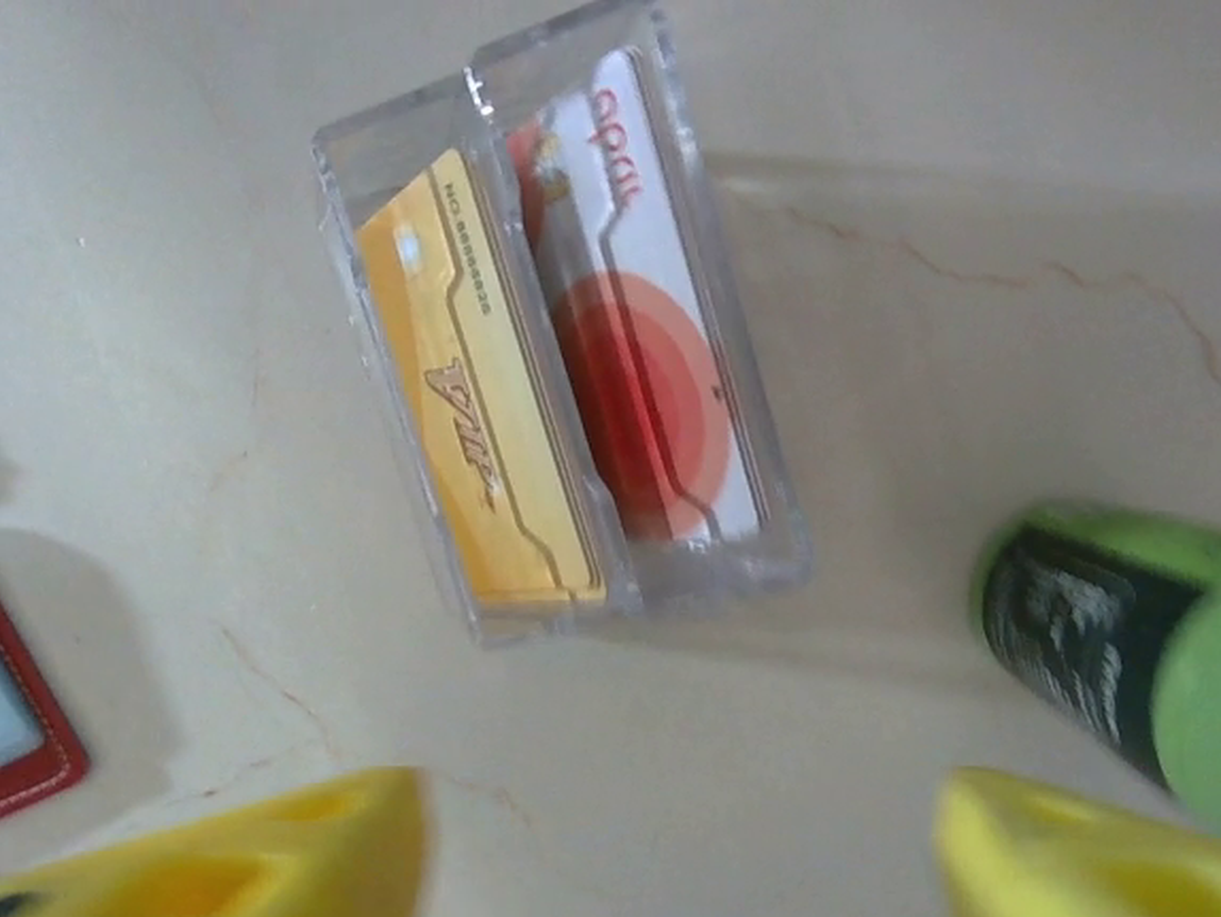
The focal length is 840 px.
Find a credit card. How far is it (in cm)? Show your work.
Location: (660, 415)
Edges: (566, 94), (695, 540)
Apparent size = √((695 − 566)² + (540 − 94)²) = 464 px
Actual size ≈ 8.3 cm
Depth = focal length × actual size ÷ apparent size = 840 × 8.3 ÷ 464 = 15.0 cm
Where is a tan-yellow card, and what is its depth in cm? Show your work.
Location: (452, 328)
Edges: (406, 191), (540, 601)
Apparent size = √((540 − 406)² + (601 − 191)²) = 431 px
Actual size ≈ 8.6 cm
Depth = focal length × actual size ÷ apparent size = 840 × 8.6 ÷ 431 = 16.8 cm
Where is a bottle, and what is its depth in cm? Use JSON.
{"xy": [1198, 647], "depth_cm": 12.8}
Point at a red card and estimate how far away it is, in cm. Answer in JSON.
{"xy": [41, 754], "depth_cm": 20.8}
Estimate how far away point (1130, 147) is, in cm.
19.9
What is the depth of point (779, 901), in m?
0.223
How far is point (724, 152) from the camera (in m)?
0.196
